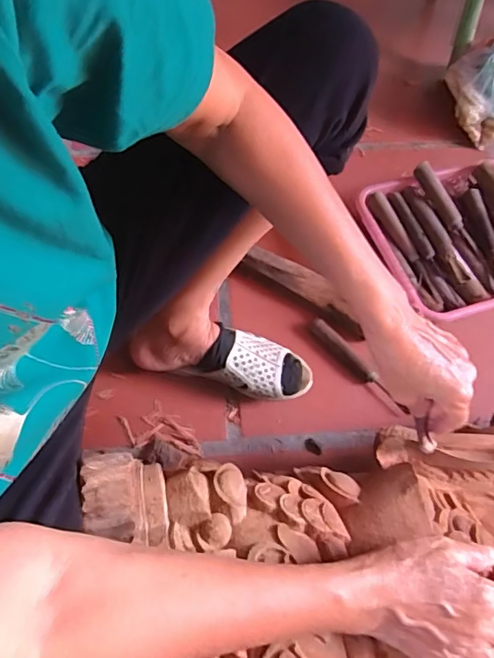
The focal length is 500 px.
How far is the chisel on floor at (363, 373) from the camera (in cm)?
68.9
